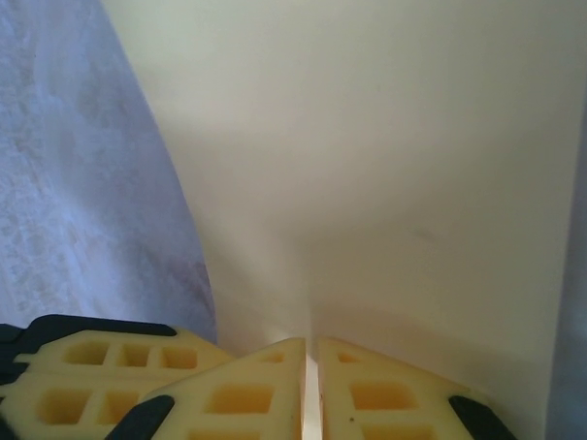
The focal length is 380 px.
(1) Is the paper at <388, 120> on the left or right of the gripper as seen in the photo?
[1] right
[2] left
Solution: [1] right
